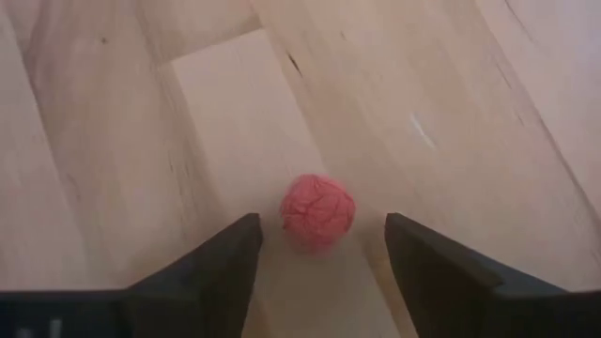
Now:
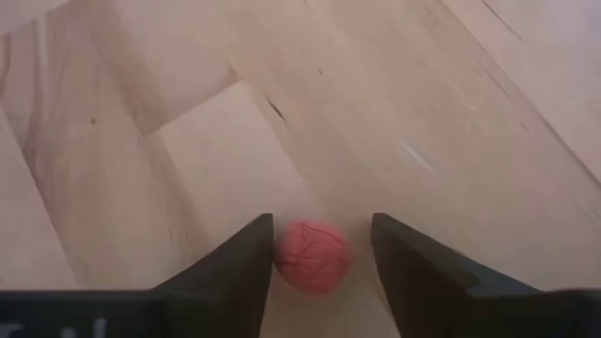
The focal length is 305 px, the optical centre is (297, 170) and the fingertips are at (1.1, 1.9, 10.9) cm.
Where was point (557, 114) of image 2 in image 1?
[552, 115]
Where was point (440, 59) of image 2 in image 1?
[455, 43]
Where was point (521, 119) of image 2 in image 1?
[519, 113]
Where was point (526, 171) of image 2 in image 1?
[517, 162]
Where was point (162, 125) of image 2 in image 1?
[178, 57]
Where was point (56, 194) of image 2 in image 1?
[52, 109]
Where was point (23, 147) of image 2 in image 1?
[24, 54]
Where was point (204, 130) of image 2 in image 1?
[219, 70]
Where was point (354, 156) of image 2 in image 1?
[363, 122]
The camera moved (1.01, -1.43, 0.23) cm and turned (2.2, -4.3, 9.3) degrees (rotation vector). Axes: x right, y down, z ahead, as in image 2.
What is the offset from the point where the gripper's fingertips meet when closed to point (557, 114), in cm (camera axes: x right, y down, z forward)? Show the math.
Match in image 1: (552, 115)
Lens distortion: small
With the camera's turn undone = (552, 115) rotated by (-2.2, 4.3, -9.3) degrees = (578, 79)
Parallax in y = 79 - 114 = -35 px
Pixels from centre = 79 - 170 = -91 px
Depth = (focal length * move down - pixels from centre * move ahead) / parallax = (305 * (-1.43) - (-91) * 0.23) / (-35) = (-436.15 - (-20.93)) / (-35) = -415.22 / (-35) = 11.9 cm
Right of the camera: about 10.3 cm
Down from the camera: about -2.2 cm
From the fingertips = (right, down, depth) - fingertips = (10.3, -2.2, 11.9) - (1.1, 1.9, 10.9) = (9.2, -4.1, 1.0) cm
Between the fingers? no
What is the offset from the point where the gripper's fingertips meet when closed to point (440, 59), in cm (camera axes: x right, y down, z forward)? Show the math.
Match in image 1: (455, 43)
Lens distortion: small
With the camera's turn undone = (455, 43) rotated by (-2.2, 4.3, -9.3) degrees = (459, 26)
Parallax in y = 26 - 59 = -33 px
Pixels from centre = 26 - 170 = -144 px
Depth = (focal length * move down - pixels from centre * move ahead) / parallax = (305 * (-1.43) - (-144) * 0.23) / (-33) = (-436.15 - (-33.12)) / (-33) = -403.03 / (-33) = 12.2 cm
Right of the camera = (x - centre x) * depth / focal length = (440 - 297) * 12.2 / 305 = 5.7 cm
Down from the camera = (y - centre y) * depth / focal length = (59 - 170) * 12.2 / 305 = -4.4 cm
From the fingertips = (right, down, depth) - fingertips = (5.7, -4.4, 12.2) - (1.1, 1.9, 10.9) = (4.6, -6.3, 1.3) cm
Between the fingers? no
